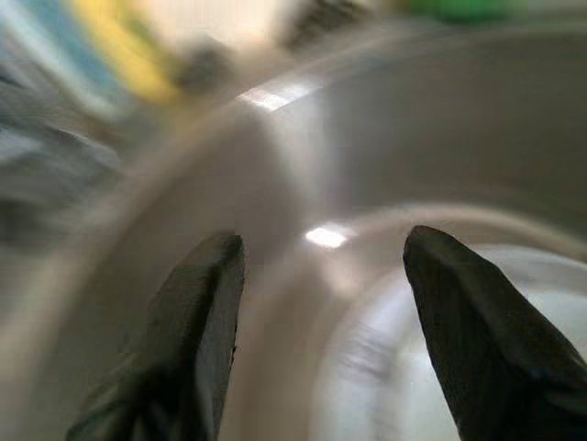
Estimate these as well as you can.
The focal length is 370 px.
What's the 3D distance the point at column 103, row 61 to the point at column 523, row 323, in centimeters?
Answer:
about 35.8 centimetres
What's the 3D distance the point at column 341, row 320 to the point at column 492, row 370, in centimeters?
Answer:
about 19.7 centimetres
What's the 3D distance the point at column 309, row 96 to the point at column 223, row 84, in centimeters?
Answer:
about 8.1 centimetres
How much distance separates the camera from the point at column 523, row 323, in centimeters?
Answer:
about 6.2 centimetres
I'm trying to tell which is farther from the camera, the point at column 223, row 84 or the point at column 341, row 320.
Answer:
the point at column 223, row 84
